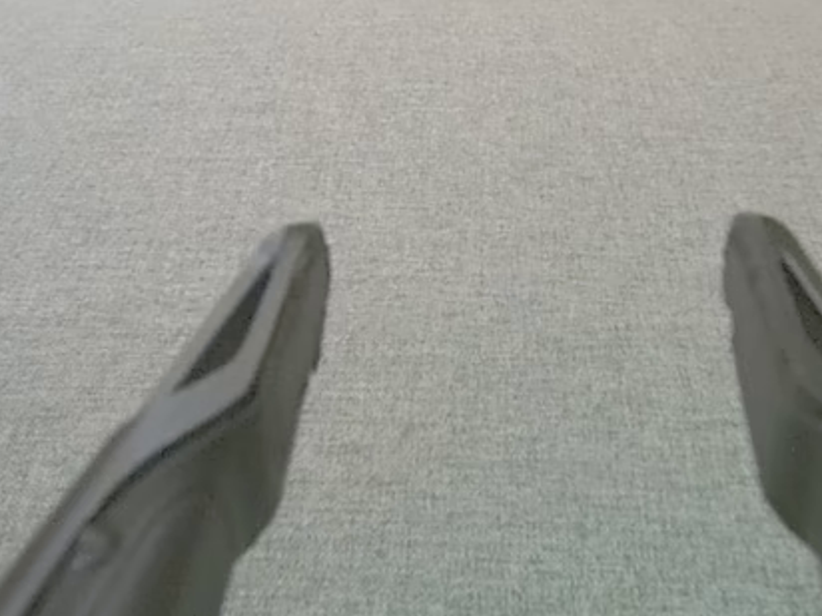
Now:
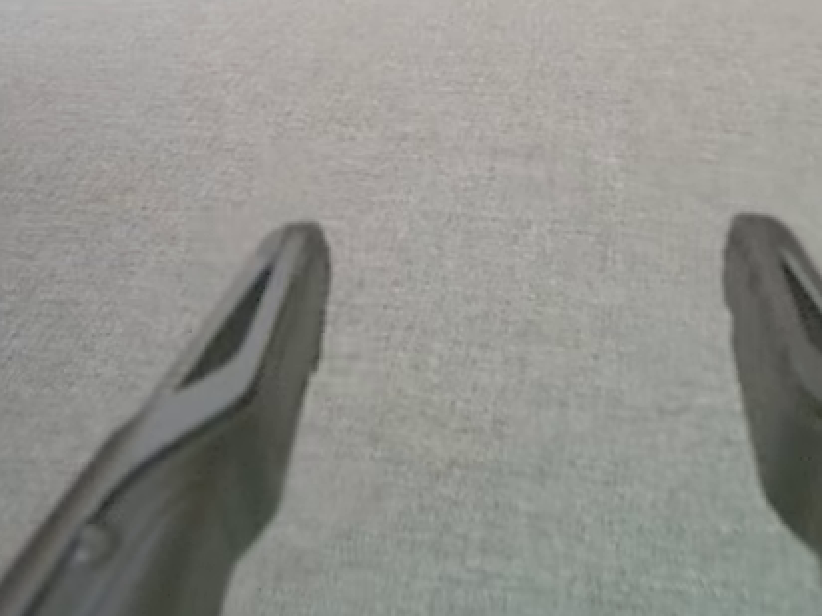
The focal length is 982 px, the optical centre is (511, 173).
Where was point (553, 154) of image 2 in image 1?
[284, 107]
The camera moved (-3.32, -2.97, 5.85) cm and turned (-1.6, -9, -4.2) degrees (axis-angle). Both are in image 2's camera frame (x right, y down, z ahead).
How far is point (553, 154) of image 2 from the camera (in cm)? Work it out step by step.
Match in image 1: (284, 107)
Lens distortion: small
With the camera's turn undone = (284, 107) rotated by (1.6, 9, 4.2) degrees = (448, 71)
Disparity in x = 448 - 553 = -105 px
Pixels from centre = 448 - 511 = -63 px
Depth = (focal length * move right - pixels from centre * move ahead) / disparity = (982 * (-3.32) - (-63) * 5.85) / (-105) = (-3260.24 - (-368.55)) / (-105) = -2891.69 / (-105) = 27.5 cm
